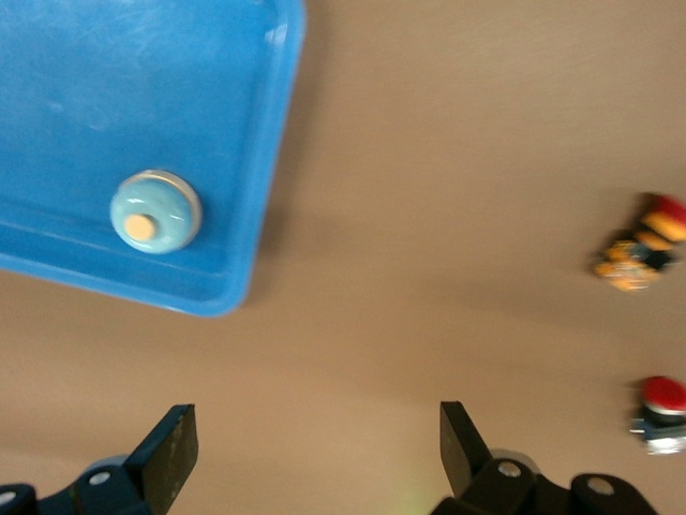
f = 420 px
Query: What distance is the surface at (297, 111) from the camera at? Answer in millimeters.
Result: 306
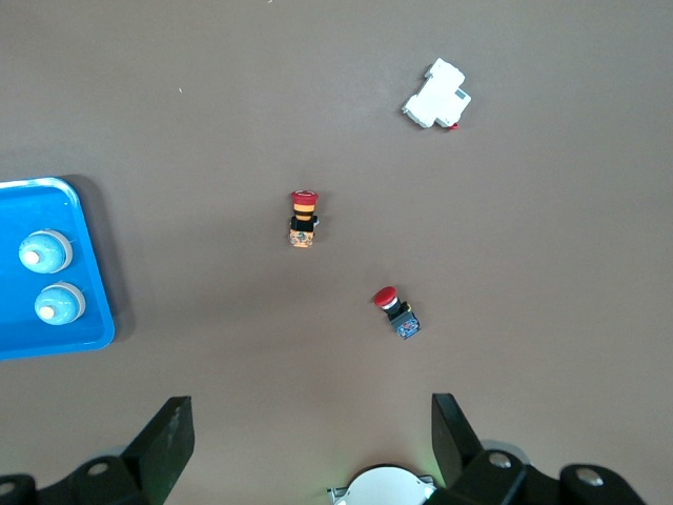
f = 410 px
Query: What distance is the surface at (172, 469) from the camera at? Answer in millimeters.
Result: 131
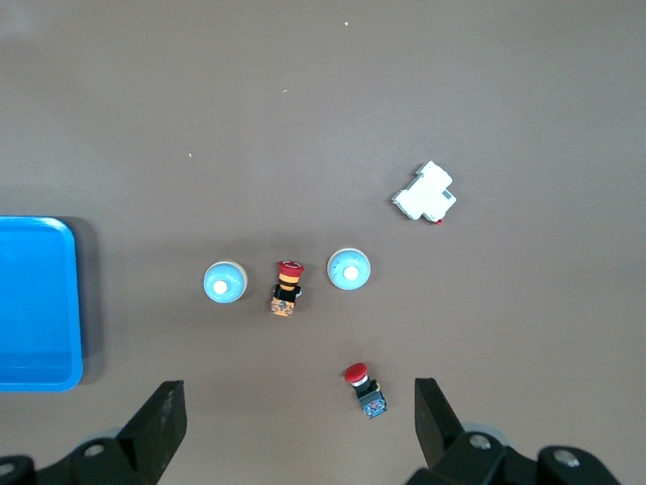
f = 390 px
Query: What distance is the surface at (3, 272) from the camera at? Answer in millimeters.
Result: 589
